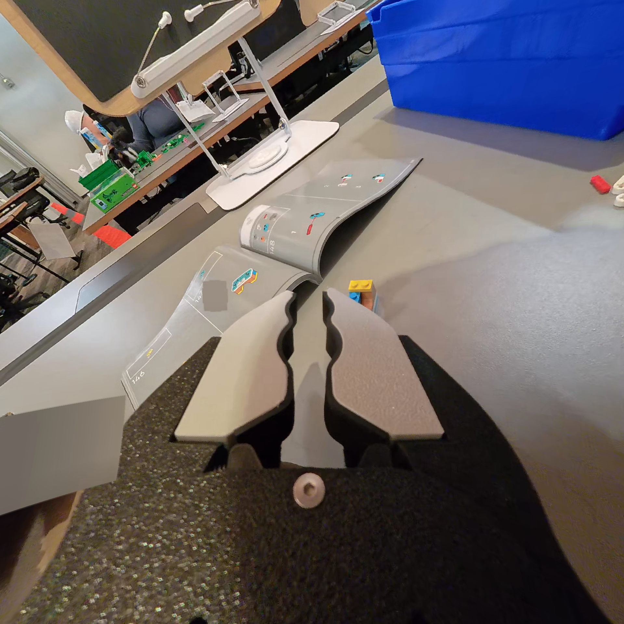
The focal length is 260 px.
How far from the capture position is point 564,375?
4.91 inches

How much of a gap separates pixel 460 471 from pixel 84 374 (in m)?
0.38

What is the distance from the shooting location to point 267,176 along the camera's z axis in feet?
1.32

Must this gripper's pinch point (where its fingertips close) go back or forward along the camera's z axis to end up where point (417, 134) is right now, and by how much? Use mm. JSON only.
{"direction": "forward", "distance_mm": 161}

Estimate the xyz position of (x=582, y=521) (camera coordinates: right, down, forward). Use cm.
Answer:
(10.1, 7.8, 9.8)

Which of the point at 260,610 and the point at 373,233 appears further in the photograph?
the point at 373,233

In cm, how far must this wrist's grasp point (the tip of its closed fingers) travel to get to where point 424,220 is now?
14.1

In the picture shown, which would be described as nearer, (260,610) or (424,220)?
(260,610)

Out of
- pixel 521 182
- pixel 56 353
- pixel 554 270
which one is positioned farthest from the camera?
pixel 56 353

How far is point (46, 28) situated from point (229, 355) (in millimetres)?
496

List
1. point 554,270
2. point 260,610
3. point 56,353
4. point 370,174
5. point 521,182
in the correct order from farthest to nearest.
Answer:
1. point 56,353
2. point 370,174
3. point 521,182
4. point 554,270
5. point 260,610

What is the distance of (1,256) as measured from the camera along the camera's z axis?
12.191ft

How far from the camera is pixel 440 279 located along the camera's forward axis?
0.18 meters

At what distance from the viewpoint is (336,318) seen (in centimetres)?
10.4

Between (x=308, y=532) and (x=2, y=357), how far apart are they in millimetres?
625

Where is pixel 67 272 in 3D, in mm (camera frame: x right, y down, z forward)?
(-3190, -512, 3420)

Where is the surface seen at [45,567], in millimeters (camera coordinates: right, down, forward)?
(-175, 168, 172)

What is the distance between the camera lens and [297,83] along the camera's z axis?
1500 mm

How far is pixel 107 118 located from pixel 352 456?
153.92 inches

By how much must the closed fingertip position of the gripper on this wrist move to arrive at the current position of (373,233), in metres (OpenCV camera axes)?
(0.057, -0.062, 0.093)

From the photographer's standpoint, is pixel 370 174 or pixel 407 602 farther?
pixel 370 174

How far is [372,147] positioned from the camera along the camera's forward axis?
1.085 ft

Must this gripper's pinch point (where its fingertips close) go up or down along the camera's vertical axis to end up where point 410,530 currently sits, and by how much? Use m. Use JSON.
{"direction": "down", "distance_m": 0.047}

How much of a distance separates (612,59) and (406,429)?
26.3 cm

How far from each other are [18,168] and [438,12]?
7495 millimetres

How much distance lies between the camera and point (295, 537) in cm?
4.4

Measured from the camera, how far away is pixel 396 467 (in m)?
0.06
